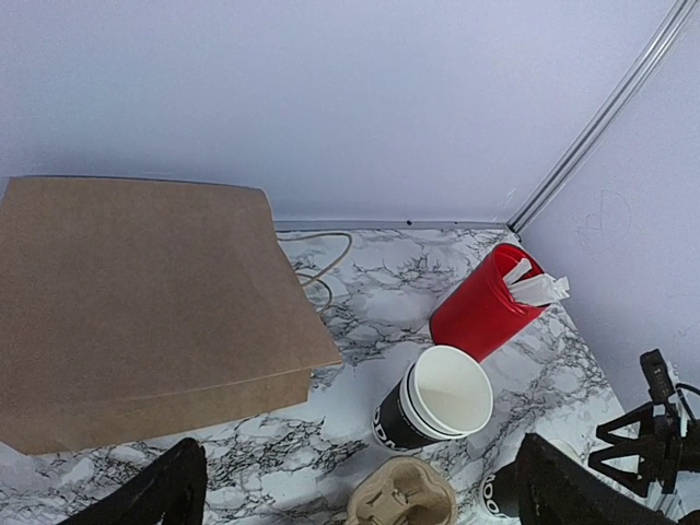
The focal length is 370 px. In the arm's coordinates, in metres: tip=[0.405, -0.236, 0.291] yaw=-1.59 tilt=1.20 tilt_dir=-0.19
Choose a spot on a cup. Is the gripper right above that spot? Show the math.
Cup: pixel (441, 401)
Where the gripper would land: (244, 512)
Offset right in the image: about 0.174 m
Offset up in the image: about 0.115 m
Image right, in the arm's axes = (cos(yaw), sin(yaw)) = (cos(-1.59), sin(-1.59)) = (-0.019, -1.000)
Image up, in the arm's axes = (-sin(yaw), cos(yaw)) = (1.000, -0.019)
Move = offset right * image right + offset up * image up = 0.174 * (-0.019, -1.000) + 0.115 * (1.000, -0.019) = (0.112, -0.176) m
Goal = tip + move = (0.405, -0.236) + (0.112, -0.176) = (0.517, -0.412) m
Length of the move = sqrt(0.112^2 + (-0.176)^2) = 0.209 m
Lined up (within 0.02 m)? 0.209 >= 0.02, so no
